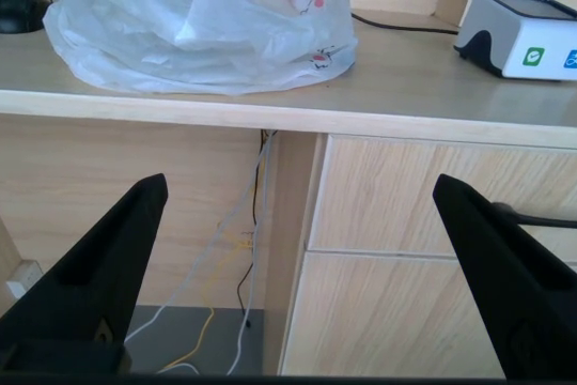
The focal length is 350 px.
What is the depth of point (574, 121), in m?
0.284
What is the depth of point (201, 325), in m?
1.158
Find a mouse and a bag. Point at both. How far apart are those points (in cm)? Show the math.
Mouse: pixel (13, 16), depth ≈ 36.2 cm
Bag: pixel (231, 47), depth ≈ 25.0 cm
Offset across the image ≈ 26.0 cm
Depth offset = 36.2 - 25.0 = 11.2 cm
Total distance = √(offset across the image² + depth offset²) = √(26.0² + 11.2²) = 28.3 cm
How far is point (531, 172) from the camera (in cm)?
29.8
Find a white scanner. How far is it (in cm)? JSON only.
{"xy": [528, 39], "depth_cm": 31.9}
